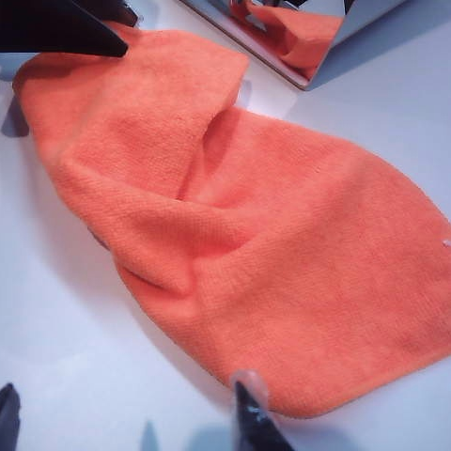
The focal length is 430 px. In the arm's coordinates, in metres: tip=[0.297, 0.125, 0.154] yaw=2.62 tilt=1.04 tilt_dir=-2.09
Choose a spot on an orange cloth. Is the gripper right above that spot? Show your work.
Orange cloth: pixel (280, 251)
Spot straight below the gripper: (150, 422)
Error right in the image ≈ 0.061 m
Error up in the image ≈ 0.076 m
Image right, in the arm's axes = (cos(yaw), sin(yaw)) = (cos(2.62), sin(2.62)) = (-0.867, 0.498)
Image up, in the arm's axes = (-sin(yaw), cos(yaw)) = (-0.498, -0.867)
Move = error right × image right + error up × image up = 0.061 × (-0.867, 0.498) + 0.076 × (-0.498, -0.867) = (-0.091, -0.036) m
New position = tip + move = (0.297, 0.125) + (-0.091, -0.036) = (0.206, 0.089) m
Distance to move = √((-0.091)² + (-0.036)²) = 0.098 m
Lined up (within 0.02 m)? 0.098 ≥ 0.02, so no
